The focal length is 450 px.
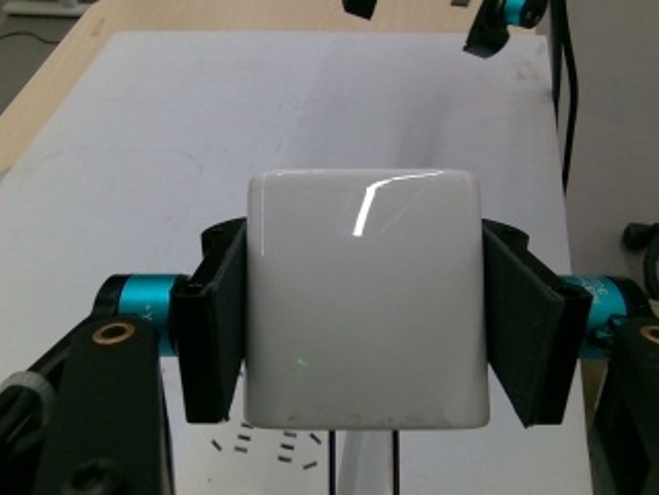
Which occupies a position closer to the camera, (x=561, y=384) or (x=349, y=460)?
(x=561, y=384)

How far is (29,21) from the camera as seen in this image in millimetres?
1911

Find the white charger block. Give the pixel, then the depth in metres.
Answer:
(363, 300), 0.085 metres

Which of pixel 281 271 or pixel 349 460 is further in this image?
pixel 349 460

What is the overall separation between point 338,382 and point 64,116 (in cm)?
50.7

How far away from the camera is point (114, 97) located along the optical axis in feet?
1.573

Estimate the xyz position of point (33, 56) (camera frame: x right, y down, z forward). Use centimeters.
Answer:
(-118.5, -76.4, 175.0)

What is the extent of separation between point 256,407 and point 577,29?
179.3cm

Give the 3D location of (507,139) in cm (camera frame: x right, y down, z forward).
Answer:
(15.4, -9.4, 39.0)

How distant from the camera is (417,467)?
258 millimetres

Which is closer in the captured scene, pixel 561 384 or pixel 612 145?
pixel 561 384

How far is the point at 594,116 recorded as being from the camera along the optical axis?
1272 millimetres

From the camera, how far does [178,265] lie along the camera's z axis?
1.155 ft

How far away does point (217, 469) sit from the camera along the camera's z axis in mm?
240

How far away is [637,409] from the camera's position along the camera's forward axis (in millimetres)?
61

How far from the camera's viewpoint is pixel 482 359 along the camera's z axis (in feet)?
0.286

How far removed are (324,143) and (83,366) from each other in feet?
1.202

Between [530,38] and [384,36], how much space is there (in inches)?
5.90
